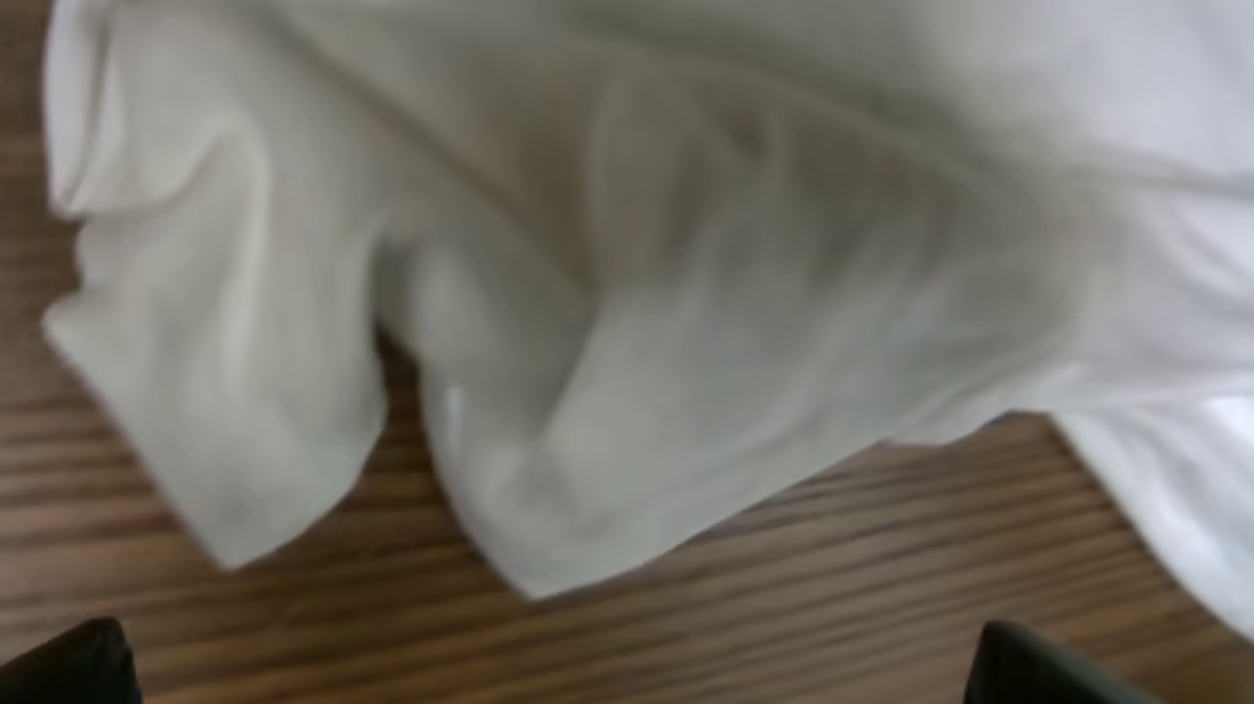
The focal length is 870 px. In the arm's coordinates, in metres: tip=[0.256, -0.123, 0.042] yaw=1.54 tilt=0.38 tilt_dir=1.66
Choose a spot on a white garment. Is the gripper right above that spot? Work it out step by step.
White garment: pixel (790, 168)
Going straight down, the gripper lands at: (447, 461)
Error right in the image ≈ 0.049 m
Error up in the image ≈ 0.045 m
Image right, in the arm's axes = (cos(yaw), sin(yaw)) = (cos(1.54), sin(1.54)) = (0.031, 1.000)
Image up, in the arm's axes = (-sin(yaw), cos(yaw)) = (-1.000, 0.031)
Move = error right * image right + error up * image up = 0.049 * (0.031, 1.000) + 0.045 * (-1.000, 0.031) = (-0.043, 0.050) m
Goal = tip + move = (0.256, -0.123) + (-0.043, 0.050) = (0.213, -0.073) m
Distance to move = sqrt((-0.043)^2 + 0.050^2) = 0.066 m
Lined up (within 0.02 m)? 0.066 >= 0.02, so no
